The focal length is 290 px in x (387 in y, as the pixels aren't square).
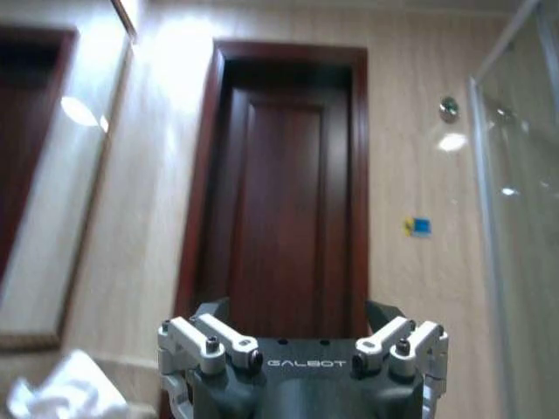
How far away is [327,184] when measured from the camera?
1.413 metres

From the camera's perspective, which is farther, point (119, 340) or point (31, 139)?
point (31, 139)

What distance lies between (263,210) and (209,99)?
1.583 ft

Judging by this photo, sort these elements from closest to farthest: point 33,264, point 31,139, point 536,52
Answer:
1. point 536,52
2. point 33,264
3. point 31,139

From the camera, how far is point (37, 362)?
0.982m

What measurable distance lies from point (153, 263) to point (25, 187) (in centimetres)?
68.3

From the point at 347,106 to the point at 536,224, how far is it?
0.874 m

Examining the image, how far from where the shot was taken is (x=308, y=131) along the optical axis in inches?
58.46

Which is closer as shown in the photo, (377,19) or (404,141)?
(404,141)

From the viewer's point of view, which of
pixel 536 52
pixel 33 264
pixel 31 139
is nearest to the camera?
pixel 536 52

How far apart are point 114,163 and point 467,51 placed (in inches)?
70.88

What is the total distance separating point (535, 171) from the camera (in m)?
1.025

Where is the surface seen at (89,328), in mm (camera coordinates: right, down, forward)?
(-796, 356, 1184)

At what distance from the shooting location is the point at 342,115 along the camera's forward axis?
58.95 inches

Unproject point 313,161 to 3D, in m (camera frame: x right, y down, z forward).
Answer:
(0.156, -0.199, 1.445)

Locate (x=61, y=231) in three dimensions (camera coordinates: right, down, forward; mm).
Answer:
(-985, 60, 1280)

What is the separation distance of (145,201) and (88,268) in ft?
1.031

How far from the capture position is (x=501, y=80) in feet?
3.977

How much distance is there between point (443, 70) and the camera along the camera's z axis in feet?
4.717

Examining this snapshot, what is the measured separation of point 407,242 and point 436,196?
0.216 m

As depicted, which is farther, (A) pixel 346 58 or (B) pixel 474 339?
(A) pixel 346 58

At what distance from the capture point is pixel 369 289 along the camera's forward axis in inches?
47.12

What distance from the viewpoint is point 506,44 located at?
117.1 centimetres
